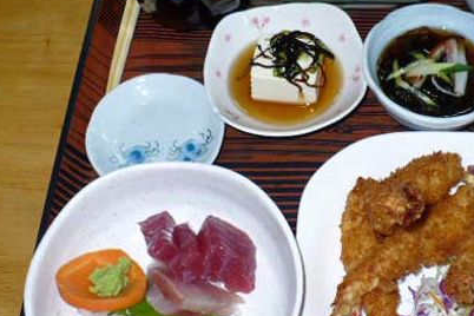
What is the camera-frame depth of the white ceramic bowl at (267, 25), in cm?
61.7
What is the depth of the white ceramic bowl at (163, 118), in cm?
59.5
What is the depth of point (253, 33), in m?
0.598
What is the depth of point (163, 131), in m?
0.583
